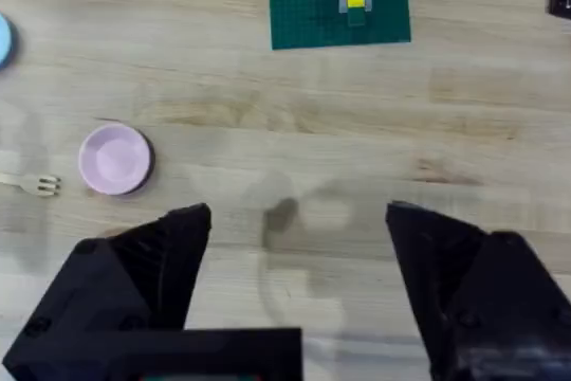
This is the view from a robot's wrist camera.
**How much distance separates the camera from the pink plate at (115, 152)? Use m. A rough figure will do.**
About 0.44 metres

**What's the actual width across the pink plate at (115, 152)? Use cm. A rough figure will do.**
About 8 centimetres

